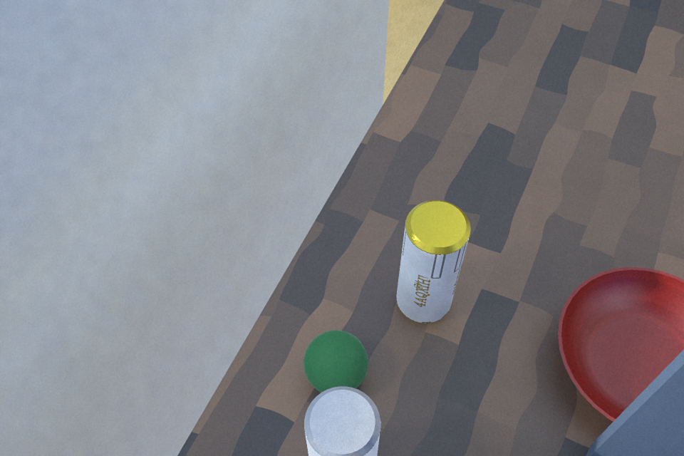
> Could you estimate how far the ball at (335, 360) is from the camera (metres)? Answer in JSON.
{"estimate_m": 0.599}
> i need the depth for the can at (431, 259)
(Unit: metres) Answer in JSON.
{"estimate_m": 0.577}
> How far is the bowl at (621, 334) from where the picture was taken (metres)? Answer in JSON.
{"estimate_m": 0.667}
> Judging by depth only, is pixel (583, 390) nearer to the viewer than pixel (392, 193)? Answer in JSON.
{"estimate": true}
